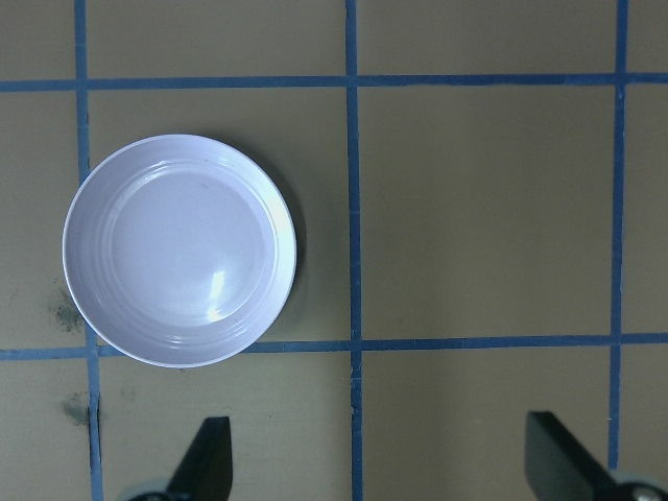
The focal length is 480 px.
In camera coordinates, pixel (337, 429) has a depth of 45 cm.
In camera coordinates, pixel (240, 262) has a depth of 44 cm.
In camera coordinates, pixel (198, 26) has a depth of 43 cm.
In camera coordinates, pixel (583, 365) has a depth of 45 cm.
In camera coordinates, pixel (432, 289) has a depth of 44 cm.
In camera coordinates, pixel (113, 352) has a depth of 44 cm.
